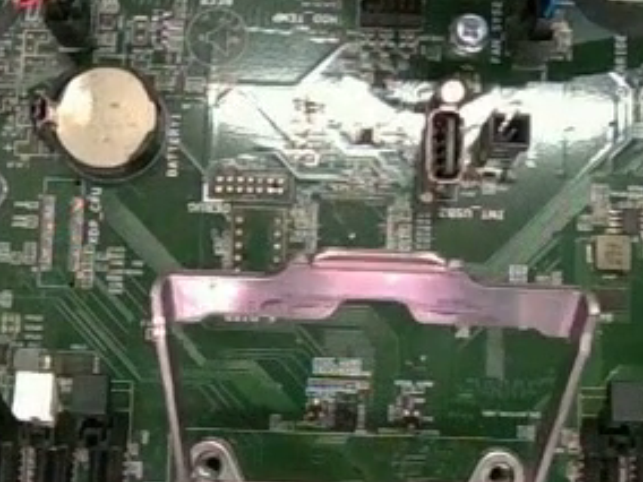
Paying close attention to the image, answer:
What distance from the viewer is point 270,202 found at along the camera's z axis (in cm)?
17.9

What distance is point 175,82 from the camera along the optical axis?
0.601ft

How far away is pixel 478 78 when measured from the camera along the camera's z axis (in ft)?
0.603

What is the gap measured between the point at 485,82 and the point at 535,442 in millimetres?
72

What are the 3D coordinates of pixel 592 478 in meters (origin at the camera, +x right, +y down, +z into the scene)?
(0.052, 0.045, 0.168)

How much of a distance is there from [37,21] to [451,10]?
0.083 metres

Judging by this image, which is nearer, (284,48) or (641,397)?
(641,397)

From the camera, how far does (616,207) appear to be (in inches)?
7.06

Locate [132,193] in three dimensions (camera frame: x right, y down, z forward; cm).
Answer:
(-3.7, -0.9, 17.9)

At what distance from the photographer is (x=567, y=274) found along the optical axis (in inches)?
6.97

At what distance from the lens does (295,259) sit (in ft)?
0.580

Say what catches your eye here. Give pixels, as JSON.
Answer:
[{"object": "thin silver window-frame plate", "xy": [374, 293]}]

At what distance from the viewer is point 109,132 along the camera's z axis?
0.174 metres

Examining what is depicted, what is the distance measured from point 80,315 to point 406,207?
0.067m

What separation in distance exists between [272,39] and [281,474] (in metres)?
0.086

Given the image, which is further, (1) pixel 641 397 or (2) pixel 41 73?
(2) pixel 41 73

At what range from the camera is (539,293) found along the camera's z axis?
17.4 centimetres
